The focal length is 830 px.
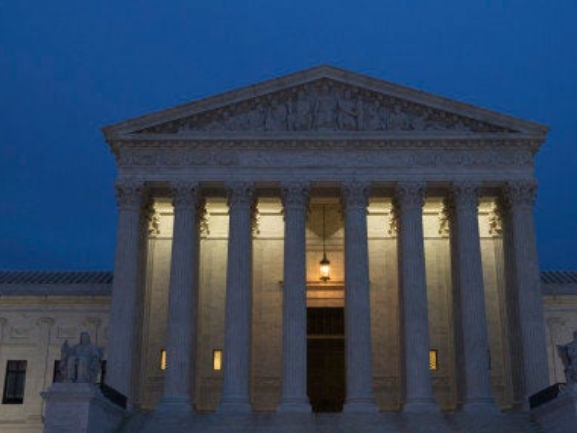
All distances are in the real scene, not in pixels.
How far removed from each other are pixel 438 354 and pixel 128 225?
54.2ft

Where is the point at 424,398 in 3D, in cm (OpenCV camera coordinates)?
(576, 773, 3495)

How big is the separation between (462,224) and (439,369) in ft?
26.4

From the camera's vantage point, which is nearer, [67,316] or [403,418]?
[403,418]

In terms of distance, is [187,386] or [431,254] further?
[431,254]

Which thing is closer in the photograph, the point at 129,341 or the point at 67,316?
the point at 129,341

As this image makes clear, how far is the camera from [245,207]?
1482 inches

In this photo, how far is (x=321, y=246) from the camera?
44231mm

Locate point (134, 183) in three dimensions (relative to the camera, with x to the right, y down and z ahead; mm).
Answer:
(-6989, -1520, 37912)

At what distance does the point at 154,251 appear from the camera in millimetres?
41932

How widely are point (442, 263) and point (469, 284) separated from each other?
20.3 feet

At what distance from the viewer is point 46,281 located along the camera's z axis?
4718cm

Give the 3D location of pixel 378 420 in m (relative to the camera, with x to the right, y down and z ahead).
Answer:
(3.67, 8.25, 33.51)

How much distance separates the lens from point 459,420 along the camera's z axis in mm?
33586

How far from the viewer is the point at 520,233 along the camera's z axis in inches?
1457

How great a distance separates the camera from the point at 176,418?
111ft

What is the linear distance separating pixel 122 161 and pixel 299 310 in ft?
35.1

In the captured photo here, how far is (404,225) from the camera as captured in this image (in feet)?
123

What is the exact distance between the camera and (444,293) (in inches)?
1664

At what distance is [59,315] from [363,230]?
17.1m

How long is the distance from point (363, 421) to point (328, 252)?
12.6 metres
